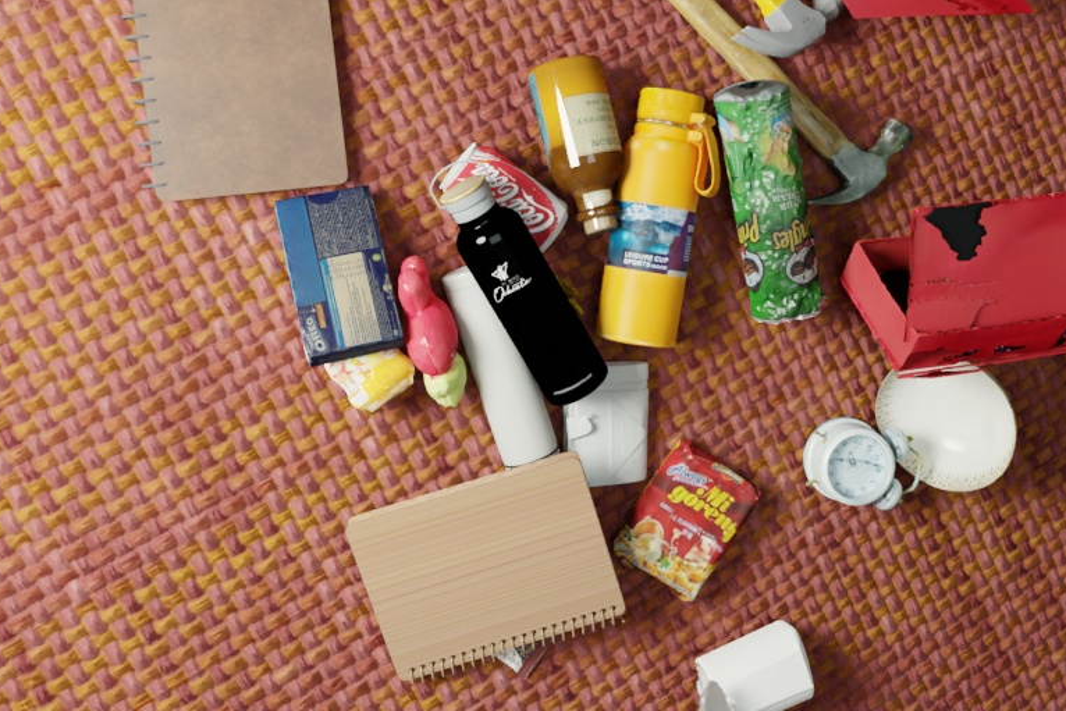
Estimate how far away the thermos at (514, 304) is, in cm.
109.7
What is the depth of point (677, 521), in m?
1.191
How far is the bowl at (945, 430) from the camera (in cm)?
126.1
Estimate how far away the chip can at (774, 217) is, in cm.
119.0
